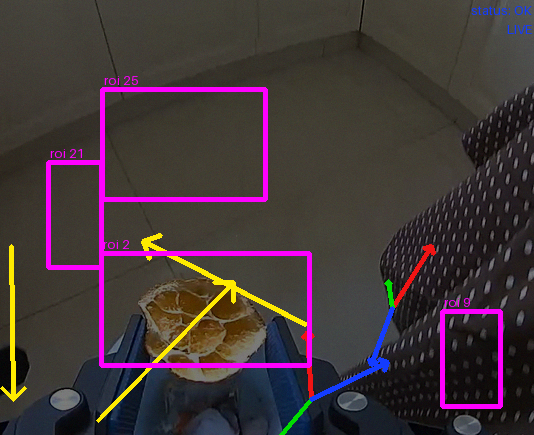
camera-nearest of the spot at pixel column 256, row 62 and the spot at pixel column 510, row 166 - the spot at pixel column 510, row 166
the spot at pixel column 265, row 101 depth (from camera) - 114 centimetres
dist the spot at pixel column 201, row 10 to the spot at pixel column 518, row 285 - 101 centimetres
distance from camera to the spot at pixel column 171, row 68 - 102 centimetres
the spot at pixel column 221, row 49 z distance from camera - 106 centimetres
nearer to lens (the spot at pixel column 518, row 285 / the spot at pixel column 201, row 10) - the spot at pixel column 518, row 285
